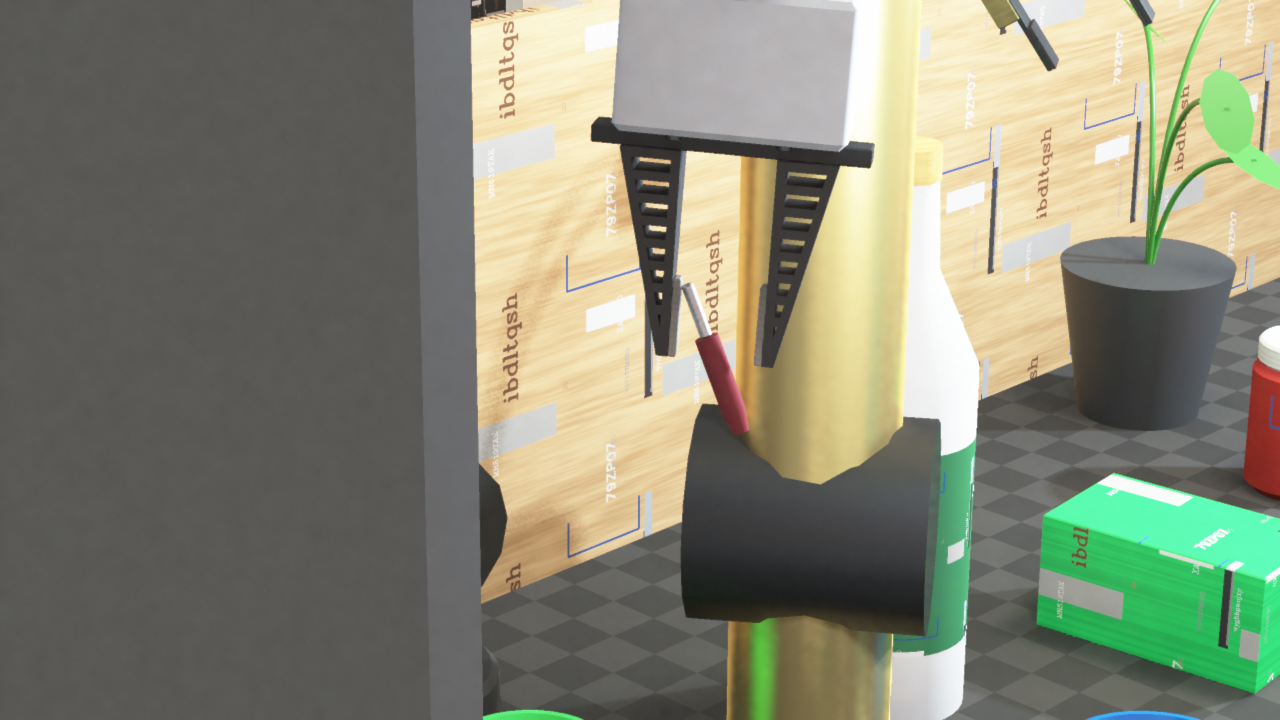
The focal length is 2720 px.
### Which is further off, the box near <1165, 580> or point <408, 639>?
The box near <1165, 580> is the farther one.

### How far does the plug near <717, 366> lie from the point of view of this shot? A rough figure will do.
It's roughly 0.9 m from the lens.

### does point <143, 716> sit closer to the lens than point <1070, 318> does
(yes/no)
Yes

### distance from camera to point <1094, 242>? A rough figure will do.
I'd say 1.8 m.

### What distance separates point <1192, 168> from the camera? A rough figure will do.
Approximately 2.6 m.

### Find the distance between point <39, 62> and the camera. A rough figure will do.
Looks like 0.8 m.

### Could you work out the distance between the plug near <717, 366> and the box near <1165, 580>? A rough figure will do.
~0.7 m

